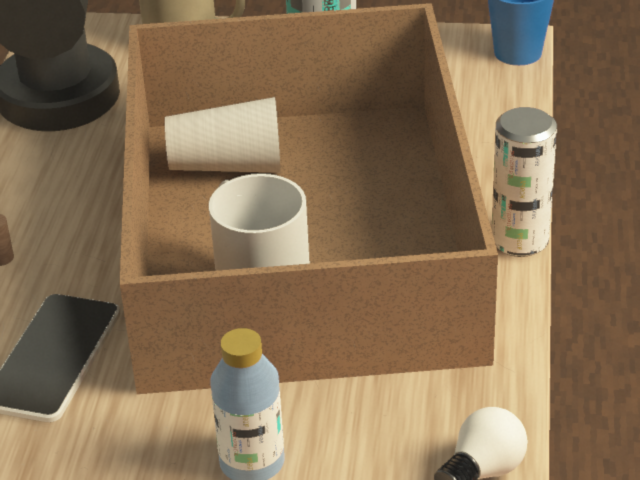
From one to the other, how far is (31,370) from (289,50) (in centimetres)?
44.2

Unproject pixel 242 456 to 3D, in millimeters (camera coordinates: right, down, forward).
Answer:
(-60, 167, 1201)

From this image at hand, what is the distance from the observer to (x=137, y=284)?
48.42 inches

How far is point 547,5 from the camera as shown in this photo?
1634 millimetres

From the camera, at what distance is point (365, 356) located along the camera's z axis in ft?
4.25

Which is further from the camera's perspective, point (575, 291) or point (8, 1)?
point (575, 291)

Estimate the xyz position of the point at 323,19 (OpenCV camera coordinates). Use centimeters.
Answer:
(0.3, -21.8, 154.5)

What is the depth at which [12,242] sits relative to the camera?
1471 mm

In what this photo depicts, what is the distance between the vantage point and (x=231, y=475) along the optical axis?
1.22 m

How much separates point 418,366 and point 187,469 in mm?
215

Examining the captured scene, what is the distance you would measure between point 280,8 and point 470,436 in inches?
76.81

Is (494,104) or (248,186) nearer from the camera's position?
(248,186)

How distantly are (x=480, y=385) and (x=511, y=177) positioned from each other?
19.3cm

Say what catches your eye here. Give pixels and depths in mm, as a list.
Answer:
- bottle (247, 409): 1170 mm
- cup (225, 139): 1490 mm

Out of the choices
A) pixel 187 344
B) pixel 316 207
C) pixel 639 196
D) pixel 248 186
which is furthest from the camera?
pixel 639 196

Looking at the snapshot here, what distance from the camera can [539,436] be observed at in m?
1.25

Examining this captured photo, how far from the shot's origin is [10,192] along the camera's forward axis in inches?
60.38

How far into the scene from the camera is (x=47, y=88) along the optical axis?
1.61 meters
